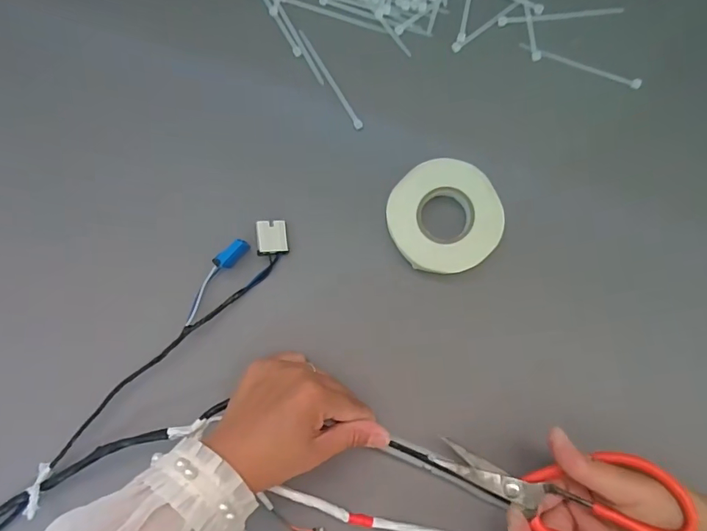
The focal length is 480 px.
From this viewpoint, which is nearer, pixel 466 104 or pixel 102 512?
pixel 102 512

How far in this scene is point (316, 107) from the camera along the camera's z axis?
399mm

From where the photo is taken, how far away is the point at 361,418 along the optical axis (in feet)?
1.167

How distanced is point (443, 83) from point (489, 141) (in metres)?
0.061

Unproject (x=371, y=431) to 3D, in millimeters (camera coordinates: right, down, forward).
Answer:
(13, 122, 352)

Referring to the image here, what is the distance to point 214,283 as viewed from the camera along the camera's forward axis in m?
0.392

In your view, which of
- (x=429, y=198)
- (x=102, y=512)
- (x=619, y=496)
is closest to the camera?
(x=102, y=512)

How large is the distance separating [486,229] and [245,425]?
0.224 metres

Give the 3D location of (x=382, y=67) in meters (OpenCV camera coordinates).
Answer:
(0.024, -0.163, 0.394)

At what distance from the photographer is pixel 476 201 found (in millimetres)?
365

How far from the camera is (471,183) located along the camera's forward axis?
365mm

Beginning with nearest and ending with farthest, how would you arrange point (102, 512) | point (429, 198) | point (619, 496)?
point (102, 512) → point (619, 496) → point (429, 198)

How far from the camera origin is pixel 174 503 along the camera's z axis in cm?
28.5

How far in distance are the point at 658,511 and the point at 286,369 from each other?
0.254 m

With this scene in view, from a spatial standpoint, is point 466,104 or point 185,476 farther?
point 466,104

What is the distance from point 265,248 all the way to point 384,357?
0.130 metres

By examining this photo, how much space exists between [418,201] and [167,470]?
254 mm

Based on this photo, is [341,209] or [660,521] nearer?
[660,521]

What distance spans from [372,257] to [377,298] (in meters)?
0.034

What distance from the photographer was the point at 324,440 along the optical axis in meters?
0.336

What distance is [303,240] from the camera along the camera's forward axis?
39.5 cm

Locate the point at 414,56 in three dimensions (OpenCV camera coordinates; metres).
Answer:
(0.050, -0.171, 0.392)

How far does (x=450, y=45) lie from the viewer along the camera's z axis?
389mm
